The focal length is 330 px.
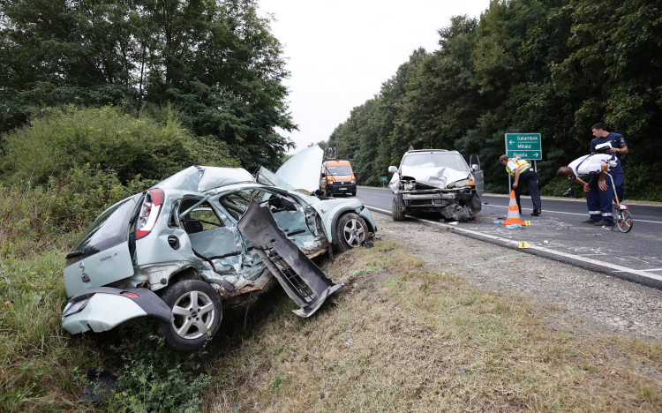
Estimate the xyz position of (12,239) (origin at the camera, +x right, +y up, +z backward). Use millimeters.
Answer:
(-5032, -523, -5227)

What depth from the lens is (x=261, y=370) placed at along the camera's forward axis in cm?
358

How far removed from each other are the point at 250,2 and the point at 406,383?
20.5 meters

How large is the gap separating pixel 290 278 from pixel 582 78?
19590 millimetres

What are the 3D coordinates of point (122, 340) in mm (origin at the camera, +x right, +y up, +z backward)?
(-2118, -1357, -3354)

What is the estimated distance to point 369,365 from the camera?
269 centimetres

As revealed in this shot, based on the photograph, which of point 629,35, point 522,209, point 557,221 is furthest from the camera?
point 629,35

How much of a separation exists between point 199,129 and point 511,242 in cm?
1357

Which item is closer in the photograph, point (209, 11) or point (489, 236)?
point (489, 236)

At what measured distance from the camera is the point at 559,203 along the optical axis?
12.3 metres

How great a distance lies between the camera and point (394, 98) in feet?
144

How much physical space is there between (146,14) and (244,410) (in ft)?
58.0

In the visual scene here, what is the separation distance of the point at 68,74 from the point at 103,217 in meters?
14.4

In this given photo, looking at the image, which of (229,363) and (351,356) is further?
(229,363)

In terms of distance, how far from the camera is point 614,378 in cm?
190

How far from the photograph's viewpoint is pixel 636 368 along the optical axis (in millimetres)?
1971

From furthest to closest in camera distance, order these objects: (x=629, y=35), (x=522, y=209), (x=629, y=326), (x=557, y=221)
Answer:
1. (x=629, y=35)
2. (x=522, y=209)
3. (x=557, y=221)
4. (x=629, y=326)

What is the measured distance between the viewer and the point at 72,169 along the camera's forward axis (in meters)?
7.15

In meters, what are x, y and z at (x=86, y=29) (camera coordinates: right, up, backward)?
(-9.99, 7.25, -13.53)

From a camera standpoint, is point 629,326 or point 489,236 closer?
point 629,326

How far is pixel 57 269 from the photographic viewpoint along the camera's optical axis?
4230 millimetres

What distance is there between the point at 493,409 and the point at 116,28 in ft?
58.2

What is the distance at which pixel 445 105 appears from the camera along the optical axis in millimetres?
26359
